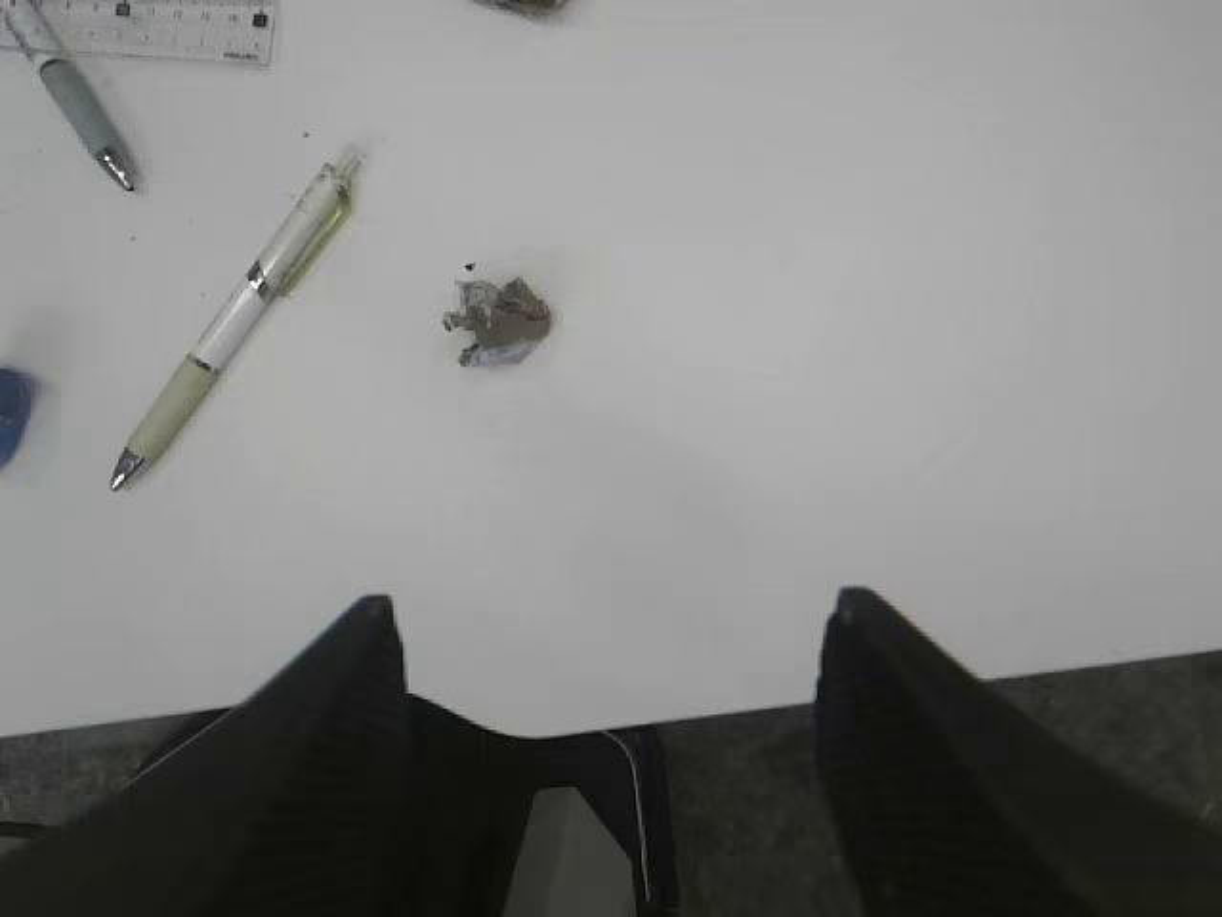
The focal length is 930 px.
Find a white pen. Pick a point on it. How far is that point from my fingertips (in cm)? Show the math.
Where the fingertips would meet: pixel (606, 618), depth ≈ 12.1 cm
White pen: pixel (319, 211), depth ≈ 34.5 cm
Ahead = object depth - fingertip depth = 34.5 - 12.1 = 22.4 cm
Right of the fingertips ≈ -10.7 cm
Down from the fingertips ≈ -10.3 cm
Total distance = sqrt(ahead^2 + right^2 + down^2) = sqrt(22.4^2 + (-10.7)^2 + (-10.3)^2) = 26.9 cm
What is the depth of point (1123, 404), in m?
0.338
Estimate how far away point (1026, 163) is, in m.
0.346
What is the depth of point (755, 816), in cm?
111.3
